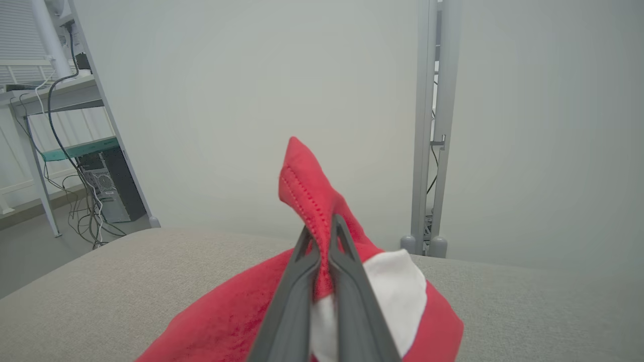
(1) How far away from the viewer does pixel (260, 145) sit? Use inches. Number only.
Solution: 27.3
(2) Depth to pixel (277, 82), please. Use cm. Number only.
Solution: 61.1
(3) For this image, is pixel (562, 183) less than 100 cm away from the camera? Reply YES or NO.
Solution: YES
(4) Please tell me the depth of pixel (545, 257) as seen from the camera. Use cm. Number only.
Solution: 56.1
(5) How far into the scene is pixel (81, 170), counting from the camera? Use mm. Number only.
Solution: 1268
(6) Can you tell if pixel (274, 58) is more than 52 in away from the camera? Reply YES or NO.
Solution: NO
